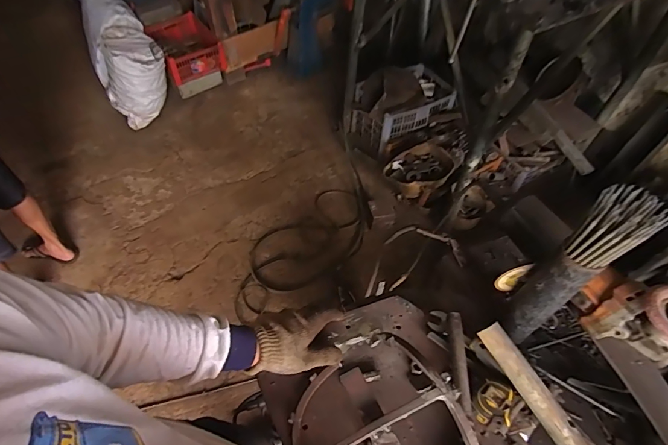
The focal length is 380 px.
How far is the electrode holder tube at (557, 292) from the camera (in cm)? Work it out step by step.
Edge pixels: (516, 345), (600, 269)
Actual size ~ 15.4 cm
Size in pixels = sqrt((600 - 516)**2 + (345 - 269)**2) = 113 px
Depth = focal length * actual size / size in pixels = 380 * 15.4 / 113 = 51.8 cm
